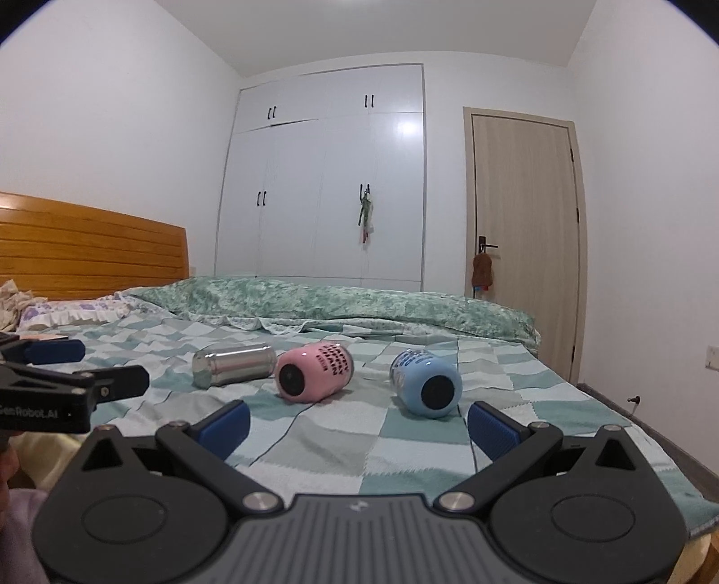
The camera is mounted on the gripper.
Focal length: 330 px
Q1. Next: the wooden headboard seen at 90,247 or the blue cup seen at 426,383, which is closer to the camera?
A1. blue cup

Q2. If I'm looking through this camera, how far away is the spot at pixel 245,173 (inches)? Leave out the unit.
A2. 100.8

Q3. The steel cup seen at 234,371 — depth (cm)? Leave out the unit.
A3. 51.3

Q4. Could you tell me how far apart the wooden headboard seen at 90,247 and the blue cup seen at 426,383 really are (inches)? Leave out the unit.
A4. 74.6

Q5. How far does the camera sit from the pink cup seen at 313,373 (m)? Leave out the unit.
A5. 0.445

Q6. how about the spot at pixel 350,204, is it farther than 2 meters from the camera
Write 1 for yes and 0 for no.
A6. 1

